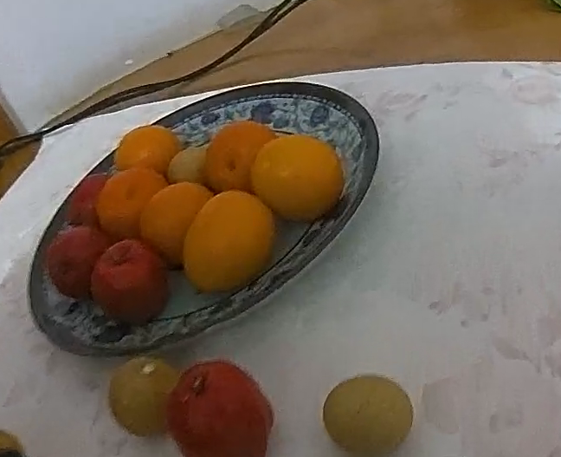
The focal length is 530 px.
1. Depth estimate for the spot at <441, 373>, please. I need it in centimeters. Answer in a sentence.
The spot at <441, 373> sits 15.2 centimeters from the camera.
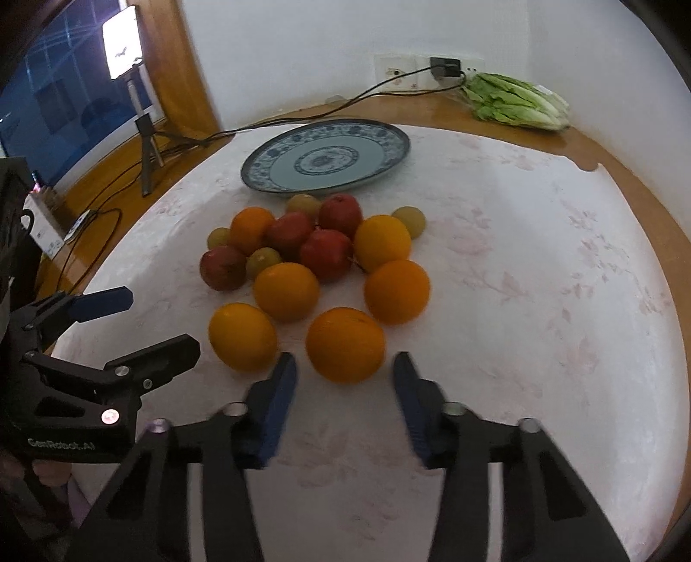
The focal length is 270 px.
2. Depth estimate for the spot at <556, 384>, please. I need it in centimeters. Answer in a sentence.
The spot at <556, 384> sits 10.4 centimeters from the camera.
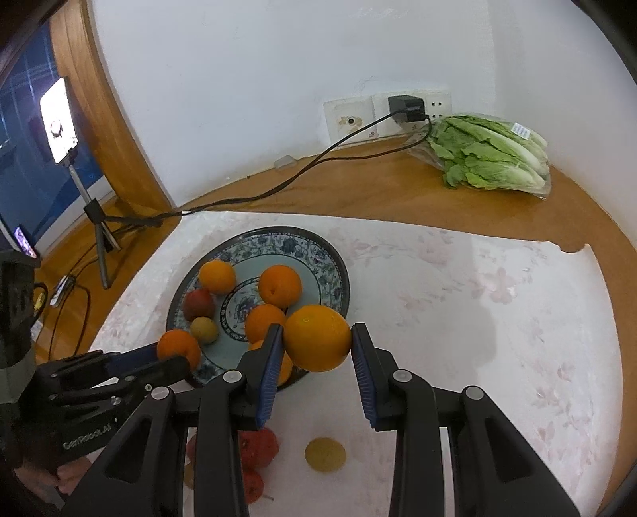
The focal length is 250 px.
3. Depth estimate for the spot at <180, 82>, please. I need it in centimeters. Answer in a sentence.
The spot at <180, 82> sits 26.4 centimeters from the camera.
